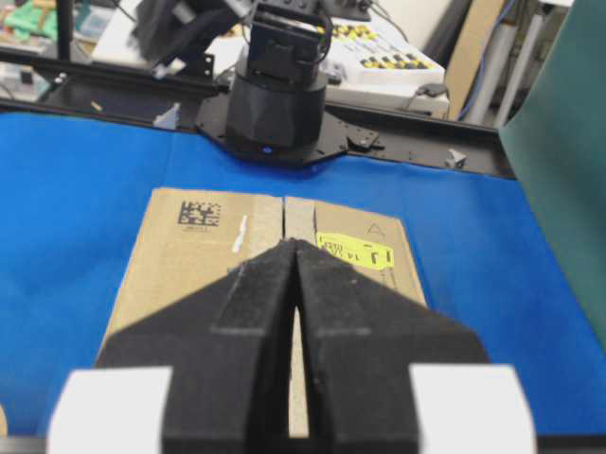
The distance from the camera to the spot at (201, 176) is 71.5 centimetres.
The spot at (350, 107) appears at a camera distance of 95.5 centimetres.
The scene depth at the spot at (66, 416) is 6.3 centimetres.
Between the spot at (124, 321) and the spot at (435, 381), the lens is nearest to the spot at (435, 381).
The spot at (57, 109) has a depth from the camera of 79.2 centimetres.
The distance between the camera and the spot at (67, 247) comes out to 56.8 centimetres.
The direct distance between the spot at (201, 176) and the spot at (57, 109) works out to 23.2 centimetres.
